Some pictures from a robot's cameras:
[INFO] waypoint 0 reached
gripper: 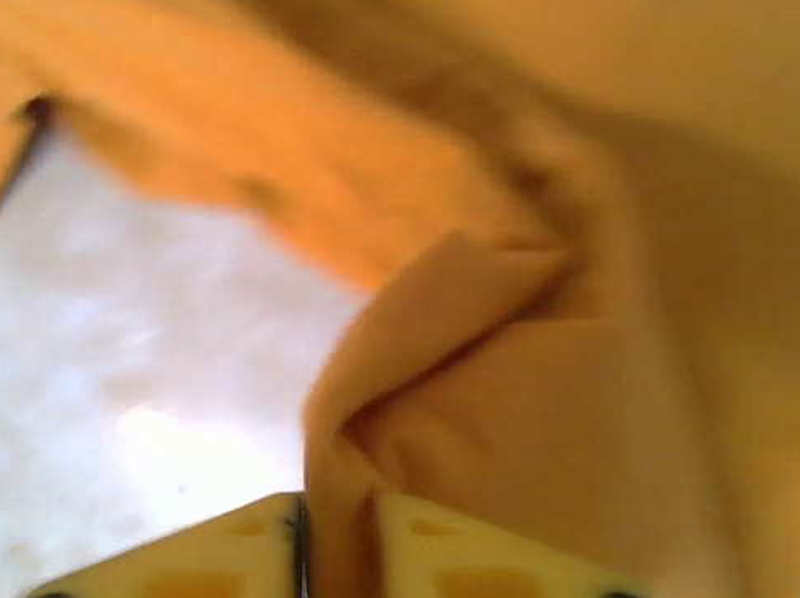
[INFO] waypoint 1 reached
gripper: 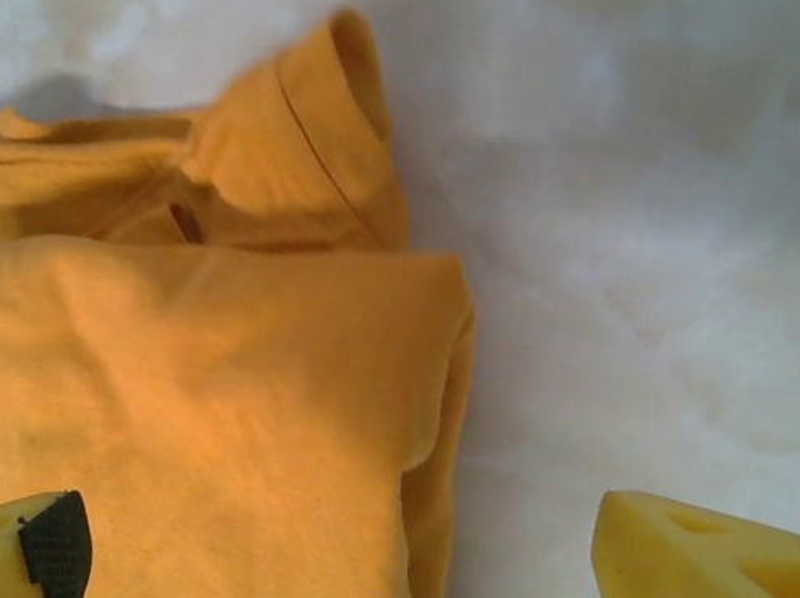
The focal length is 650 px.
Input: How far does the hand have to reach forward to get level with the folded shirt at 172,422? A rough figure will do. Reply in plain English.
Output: The along-axis distance from the fingertips to the folded shirt at 172,422 works out to 5 cm.
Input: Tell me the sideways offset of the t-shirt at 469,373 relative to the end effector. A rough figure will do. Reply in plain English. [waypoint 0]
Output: Taken left-right from the claw, the t-shirt at 469,373 is located 3 cm to the right.
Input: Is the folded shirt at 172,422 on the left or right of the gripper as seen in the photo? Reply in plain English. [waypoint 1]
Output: The folded shirt at 172,422 lies to the gripper's left.
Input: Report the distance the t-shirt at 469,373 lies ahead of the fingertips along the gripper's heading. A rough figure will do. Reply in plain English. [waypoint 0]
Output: The forward offset of the t-shirt at 469,373 from the gripper's fingertips along the gripper's axis is 6 cm.
